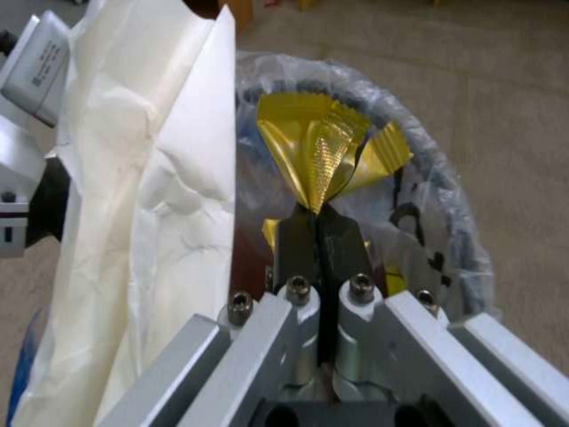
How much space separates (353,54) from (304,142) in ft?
3.864

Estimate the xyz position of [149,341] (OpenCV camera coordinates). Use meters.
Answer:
(-0.065, 0.046, 0.137)

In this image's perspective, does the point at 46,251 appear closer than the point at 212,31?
No

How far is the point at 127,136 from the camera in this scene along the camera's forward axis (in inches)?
6.06

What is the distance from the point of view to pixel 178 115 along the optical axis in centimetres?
16.1

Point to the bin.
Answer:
(451, 208)

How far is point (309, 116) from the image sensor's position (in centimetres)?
13.5

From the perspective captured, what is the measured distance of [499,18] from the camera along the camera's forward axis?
50.39 inches

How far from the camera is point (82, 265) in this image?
0.434 ft

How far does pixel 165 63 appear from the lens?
0.175 m

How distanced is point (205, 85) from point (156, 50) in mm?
32

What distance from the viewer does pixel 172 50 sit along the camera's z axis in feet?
0.589

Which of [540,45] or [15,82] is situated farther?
[540,45]

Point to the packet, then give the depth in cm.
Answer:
(314, 149), 13.1 cm

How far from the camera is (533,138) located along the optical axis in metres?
0.822

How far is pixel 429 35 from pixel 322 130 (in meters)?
1.371

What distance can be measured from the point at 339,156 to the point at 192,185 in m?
0.083

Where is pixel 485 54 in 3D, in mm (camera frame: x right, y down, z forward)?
(780, -467, 1112)
